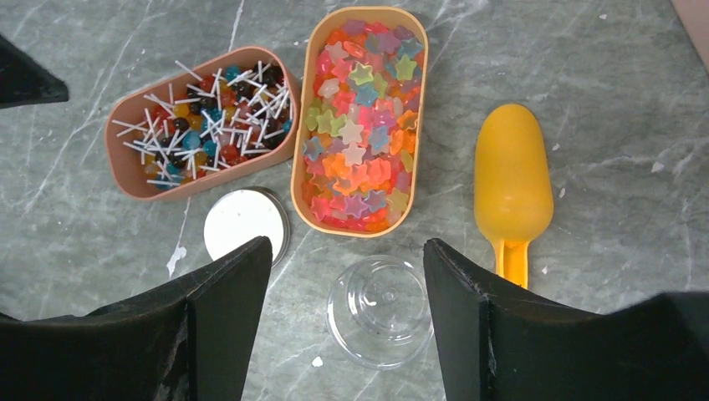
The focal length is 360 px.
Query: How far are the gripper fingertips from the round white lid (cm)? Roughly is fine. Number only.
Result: 22
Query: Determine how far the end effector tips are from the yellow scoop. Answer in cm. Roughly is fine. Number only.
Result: 18
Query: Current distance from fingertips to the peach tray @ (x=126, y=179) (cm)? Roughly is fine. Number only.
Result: 29
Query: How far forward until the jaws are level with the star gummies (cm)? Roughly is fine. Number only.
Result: 16
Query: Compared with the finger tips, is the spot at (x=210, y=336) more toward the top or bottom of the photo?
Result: bottom
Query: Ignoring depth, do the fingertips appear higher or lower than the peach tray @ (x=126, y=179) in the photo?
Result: lower
